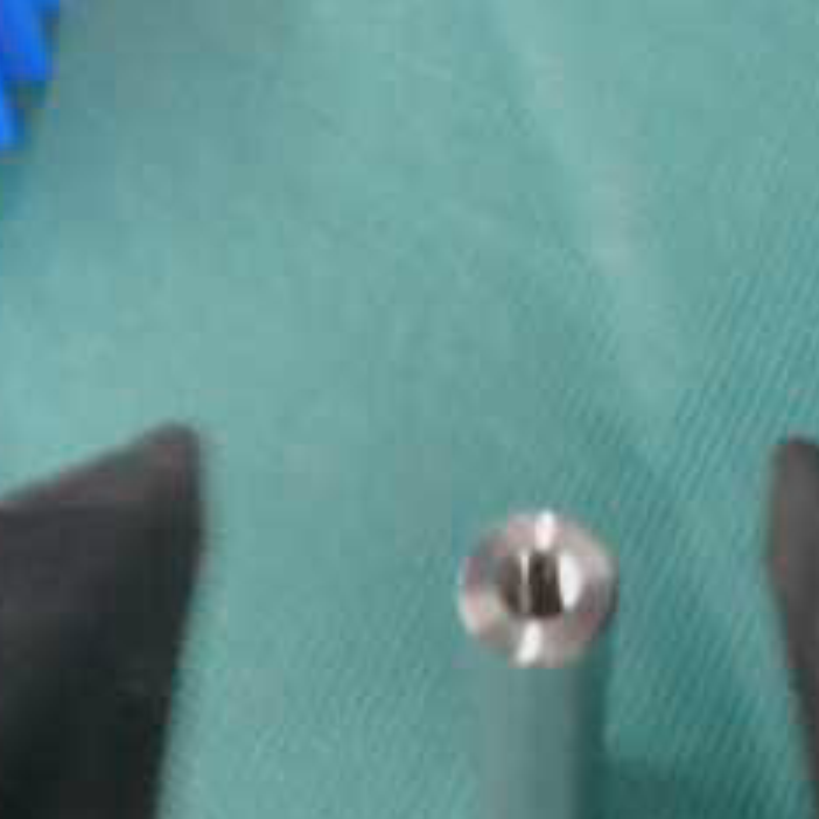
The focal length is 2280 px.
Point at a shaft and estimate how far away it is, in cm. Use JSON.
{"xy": [533, 687], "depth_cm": 17.2}
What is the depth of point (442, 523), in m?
0.219
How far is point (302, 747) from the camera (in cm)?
20.9
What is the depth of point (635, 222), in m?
0.236
